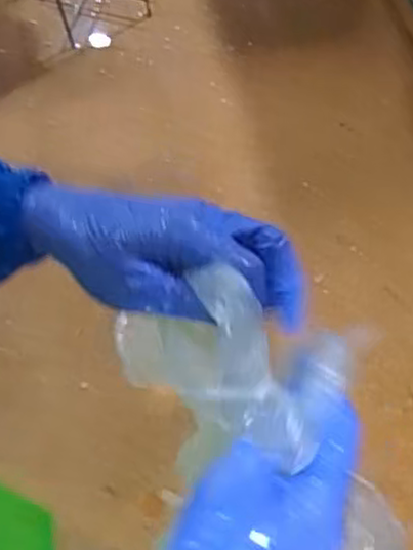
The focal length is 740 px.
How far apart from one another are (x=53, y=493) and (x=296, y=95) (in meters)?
1.011

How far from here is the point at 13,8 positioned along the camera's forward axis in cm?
202.0

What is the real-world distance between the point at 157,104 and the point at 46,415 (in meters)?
0.781

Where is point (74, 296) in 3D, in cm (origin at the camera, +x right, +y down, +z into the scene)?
(-25.7, 3.6, 150.3)

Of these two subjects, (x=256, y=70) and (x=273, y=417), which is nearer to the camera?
(x=273, y=417)

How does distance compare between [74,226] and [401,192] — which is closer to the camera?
[74,226]

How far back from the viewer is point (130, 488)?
4.620 feet

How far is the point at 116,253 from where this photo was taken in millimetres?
394

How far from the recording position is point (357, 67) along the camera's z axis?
1792mm

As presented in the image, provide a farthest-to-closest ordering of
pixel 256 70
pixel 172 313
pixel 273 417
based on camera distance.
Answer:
1. pixel 256 70
2. pixel 172 313
3. pixel 273 417

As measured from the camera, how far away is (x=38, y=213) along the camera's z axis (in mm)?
410

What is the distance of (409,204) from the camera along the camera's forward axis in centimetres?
160.7

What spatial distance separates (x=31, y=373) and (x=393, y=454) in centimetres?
69.6

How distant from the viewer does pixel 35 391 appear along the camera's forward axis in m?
1.498

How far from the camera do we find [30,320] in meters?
1.533

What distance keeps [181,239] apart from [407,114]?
4.802 feet

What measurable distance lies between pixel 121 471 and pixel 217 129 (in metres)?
0.791

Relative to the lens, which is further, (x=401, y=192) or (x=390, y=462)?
(x=401, y=192)

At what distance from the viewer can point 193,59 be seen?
1.832 m

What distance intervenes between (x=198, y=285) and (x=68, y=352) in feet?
3.828

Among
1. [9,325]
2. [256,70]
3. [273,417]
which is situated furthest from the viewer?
[256,70]

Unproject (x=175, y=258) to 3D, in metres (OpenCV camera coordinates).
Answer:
(-0.015, -0.009, 0.386)

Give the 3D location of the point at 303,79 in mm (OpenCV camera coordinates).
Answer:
(243, -488, 1790)
